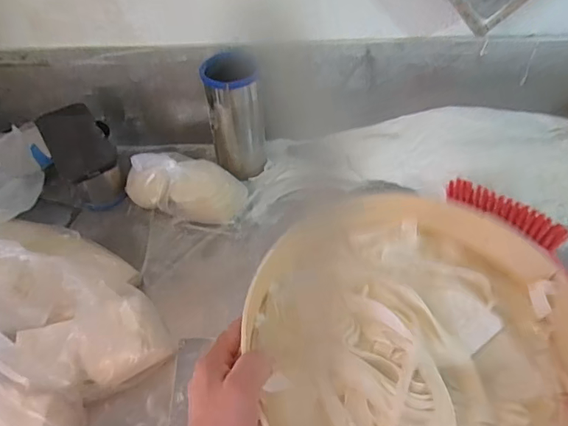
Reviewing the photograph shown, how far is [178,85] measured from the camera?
31.76 inches

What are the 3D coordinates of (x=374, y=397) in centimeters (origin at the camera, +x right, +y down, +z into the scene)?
(7.3, 14.9, 37.5)

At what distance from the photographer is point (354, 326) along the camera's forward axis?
424mm

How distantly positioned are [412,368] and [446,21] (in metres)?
0.567

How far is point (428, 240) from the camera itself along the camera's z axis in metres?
0.503

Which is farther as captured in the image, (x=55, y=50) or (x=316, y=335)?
(x=55, y=50)

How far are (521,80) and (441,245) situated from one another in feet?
1.605

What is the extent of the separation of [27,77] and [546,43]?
864mm

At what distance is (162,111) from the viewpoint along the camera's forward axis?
831 mm

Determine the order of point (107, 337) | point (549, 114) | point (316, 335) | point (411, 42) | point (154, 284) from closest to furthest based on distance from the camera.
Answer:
1. point (316, 335)
2. point (107, 337)
3. point (154, 284)
4. point (411, 42)
5. point (549, 114)

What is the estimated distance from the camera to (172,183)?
72.0 cm

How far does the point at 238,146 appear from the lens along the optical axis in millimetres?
784

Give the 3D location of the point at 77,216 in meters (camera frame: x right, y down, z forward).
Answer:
(-0.353, 0.006, 0.783)

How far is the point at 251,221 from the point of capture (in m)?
0.753

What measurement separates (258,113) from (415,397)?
522 mm

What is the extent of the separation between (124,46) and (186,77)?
0.111 meters

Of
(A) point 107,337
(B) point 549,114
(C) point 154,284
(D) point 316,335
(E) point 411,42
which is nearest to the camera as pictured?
(D) point 316,335

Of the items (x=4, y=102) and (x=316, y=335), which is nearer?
(x=316, y=335)

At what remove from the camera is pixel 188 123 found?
0.854 metres

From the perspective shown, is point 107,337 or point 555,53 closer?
point 107,337

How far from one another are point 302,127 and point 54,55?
443 mm

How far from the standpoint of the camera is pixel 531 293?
442 mm

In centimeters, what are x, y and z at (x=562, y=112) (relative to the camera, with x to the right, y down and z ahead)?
(52.8, -19.1, 88.7)
